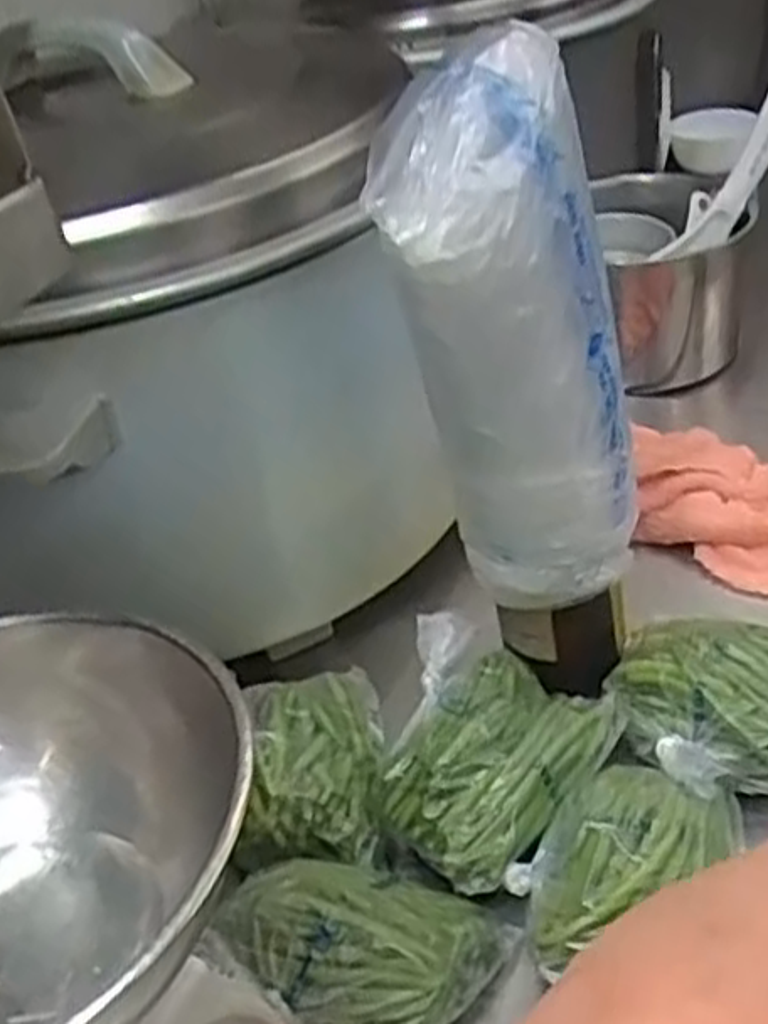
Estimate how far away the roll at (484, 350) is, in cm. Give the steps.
Opposite edges: (451, 56), (560, 609)
Actual size ≈ 24.7 cm
Size in pixels = √((560 − 451)² + (609 − 56)²) = 564 px
Focal length ≈ 1090 px
Depth = focal length × actual size / size in pixels = 1090 × 24.7 / 564 = 47.7 cm
